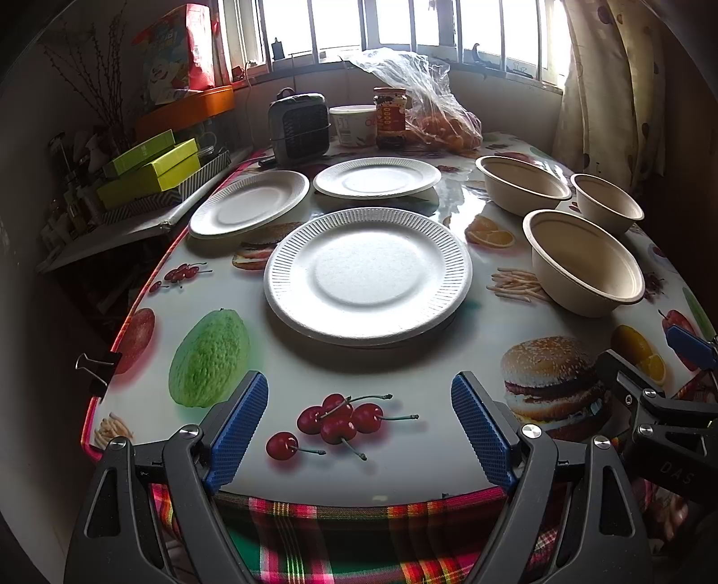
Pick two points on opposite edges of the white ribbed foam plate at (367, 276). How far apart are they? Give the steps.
True span ≈ 17.0 cm
Edges: (264, 286), (471, 267)
Apparent span = √((471 − 264)² + (286 − 267)²) = 208 px
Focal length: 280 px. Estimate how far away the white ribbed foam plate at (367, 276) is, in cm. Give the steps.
Depth = focal length × true span ÷ apparent span = 280 × 17.0 ÷ 208 = 22.9 cm
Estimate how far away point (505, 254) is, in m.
0.242
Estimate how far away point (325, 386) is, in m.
0.166
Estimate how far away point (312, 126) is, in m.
0.430
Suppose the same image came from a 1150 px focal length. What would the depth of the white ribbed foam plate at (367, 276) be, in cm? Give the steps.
Depth = focal length × true span ÷ apparent span = 1150 × 17.0 ÷ 208 = 94.0 cm
